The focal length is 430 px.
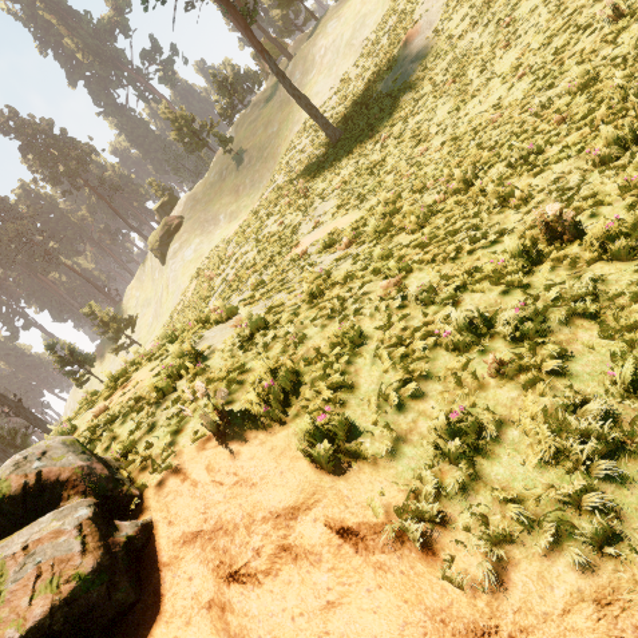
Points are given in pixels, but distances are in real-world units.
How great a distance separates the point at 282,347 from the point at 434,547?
3884 millimetres

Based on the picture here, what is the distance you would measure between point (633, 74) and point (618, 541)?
10057 mm

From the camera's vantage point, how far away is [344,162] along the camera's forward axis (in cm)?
2156

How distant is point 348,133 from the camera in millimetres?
25767

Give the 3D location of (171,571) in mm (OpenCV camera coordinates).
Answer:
(-1532, 2623, 4145)

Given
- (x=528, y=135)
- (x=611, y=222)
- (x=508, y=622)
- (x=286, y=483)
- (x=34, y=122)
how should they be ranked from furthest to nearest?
1. (x=34, y=122)
2. (x=528, y=135)
3. (x=611, y=222)
4. (x=286, y=483)
5. (x=508, y=622)

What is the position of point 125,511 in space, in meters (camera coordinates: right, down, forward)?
(-2.34, 2.32, 4.82)

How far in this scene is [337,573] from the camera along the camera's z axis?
3.87 metres

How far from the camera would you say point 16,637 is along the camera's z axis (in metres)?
3.27

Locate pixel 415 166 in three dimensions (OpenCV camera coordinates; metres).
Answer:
(3.17, -5.09, 15.22)

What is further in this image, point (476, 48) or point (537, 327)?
point (476, 48)

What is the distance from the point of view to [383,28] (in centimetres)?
2981

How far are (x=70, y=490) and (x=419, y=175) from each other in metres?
12.7

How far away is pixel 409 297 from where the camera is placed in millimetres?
6886

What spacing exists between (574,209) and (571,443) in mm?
4486

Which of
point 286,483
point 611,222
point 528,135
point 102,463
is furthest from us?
point 528,135

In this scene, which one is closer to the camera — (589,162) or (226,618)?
(226,618)

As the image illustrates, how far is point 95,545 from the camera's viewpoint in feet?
12.8

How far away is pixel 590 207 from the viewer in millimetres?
7016

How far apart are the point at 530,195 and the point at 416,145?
9.61 m

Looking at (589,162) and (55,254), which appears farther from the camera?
(55,254)

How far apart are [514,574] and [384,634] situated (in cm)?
119

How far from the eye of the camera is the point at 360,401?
542 cm
